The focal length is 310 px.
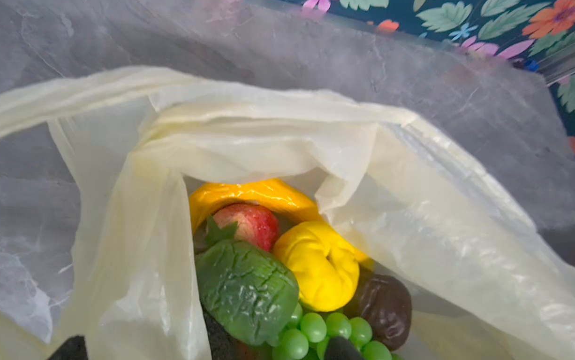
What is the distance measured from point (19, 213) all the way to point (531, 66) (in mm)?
797

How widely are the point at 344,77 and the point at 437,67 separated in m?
0.179

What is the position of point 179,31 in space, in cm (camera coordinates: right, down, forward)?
(-11.9, -15.2, 32.3)

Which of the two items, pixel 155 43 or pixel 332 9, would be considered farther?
pixel 332 9

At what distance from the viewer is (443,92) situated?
51.5cm

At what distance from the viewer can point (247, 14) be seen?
1.239 feet

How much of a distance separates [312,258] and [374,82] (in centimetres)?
30.6

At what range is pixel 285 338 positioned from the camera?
211 mm

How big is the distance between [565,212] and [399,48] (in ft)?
1.056

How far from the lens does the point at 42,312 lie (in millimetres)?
193

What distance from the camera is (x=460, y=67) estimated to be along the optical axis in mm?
559

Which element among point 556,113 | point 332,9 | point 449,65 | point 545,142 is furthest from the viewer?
point 556,113

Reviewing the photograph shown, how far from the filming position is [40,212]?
0.681ft

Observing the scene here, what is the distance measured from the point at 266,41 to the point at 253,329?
0.306 metres

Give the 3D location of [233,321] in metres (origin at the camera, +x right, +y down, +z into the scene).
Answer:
(-0.034, 0.080, 0.189)

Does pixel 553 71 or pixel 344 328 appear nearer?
pixel 344 328

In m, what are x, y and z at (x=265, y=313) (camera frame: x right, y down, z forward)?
(-0.015, 0.074, 0.190)

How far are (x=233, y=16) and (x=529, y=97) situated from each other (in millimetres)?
521

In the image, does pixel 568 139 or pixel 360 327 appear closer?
pixel 360 327

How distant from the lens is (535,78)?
662mm

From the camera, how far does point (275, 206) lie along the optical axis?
228mm

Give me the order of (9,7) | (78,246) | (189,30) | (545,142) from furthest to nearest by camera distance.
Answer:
(545,142)
(189,30)
(9,7)
(78,246)

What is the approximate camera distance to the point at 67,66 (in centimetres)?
24.9
